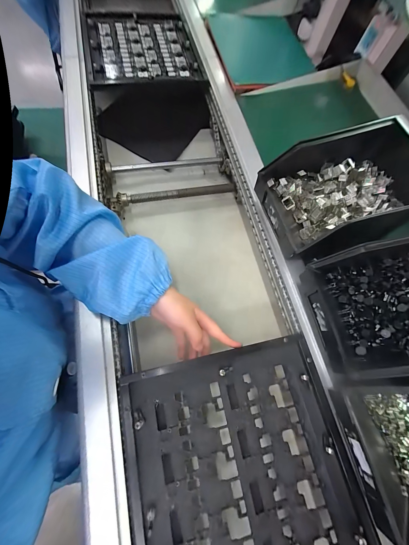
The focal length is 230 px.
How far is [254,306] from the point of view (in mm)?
474

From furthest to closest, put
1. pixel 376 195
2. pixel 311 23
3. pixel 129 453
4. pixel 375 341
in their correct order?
pixel 311 23, pixel 376 195, pixel 375 341, pixel 129 453

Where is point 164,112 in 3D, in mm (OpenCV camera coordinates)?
(-117, -467, 663)

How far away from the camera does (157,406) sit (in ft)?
0.993

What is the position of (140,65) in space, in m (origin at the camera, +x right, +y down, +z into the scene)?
(-0.156, -0.508, 0.557)

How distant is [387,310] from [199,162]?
50.4cm

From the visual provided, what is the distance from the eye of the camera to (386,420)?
1.019 ft

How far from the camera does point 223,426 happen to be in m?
0.301

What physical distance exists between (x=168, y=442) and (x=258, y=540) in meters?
0.146

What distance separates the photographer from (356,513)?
27.3 centimetres

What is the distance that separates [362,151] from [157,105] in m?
0.554

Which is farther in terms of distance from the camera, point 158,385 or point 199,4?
point 199,4

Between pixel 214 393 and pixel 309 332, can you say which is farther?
pixel 309 332

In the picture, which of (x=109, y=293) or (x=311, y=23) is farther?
(x=311, y=23)

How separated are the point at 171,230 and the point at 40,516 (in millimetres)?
474

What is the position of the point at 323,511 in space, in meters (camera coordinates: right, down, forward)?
(0.148, 0.297, 0.282)

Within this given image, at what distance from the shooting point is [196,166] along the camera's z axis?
58.2 centimetres

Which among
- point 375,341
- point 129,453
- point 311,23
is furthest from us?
point 311,23

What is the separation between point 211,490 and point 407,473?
9.85 inches

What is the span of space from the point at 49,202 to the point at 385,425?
0.532 metres

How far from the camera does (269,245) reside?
1.353 feet

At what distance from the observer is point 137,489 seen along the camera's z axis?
269mm

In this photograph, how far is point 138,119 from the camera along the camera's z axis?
69.7cm
